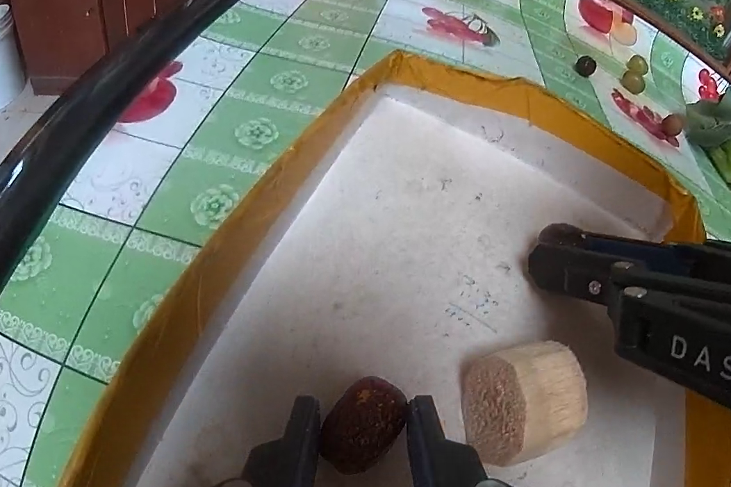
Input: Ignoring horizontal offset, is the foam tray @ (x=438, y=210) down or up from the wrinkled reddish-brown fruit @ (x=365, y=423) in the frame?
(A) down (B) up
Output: B
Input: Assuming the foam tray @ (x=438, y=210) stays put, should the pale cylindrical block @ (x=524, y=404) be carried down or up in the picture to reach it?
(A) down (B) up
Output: B
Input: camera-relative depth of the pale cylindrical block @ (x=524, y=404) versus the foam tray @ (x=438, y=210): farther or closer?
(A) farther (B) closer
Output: B
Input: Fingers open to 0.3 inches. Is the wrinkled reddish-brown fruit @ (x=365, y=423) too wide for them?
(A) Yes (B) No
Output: A
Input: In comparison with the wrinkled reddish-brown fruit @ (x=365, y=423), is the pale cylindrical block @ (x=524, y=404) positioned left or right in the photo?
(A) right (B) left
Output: A
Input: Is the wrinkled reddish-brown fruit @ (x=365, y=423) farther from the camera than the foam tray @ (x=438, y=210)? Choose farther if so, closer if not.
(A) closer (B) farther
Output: A
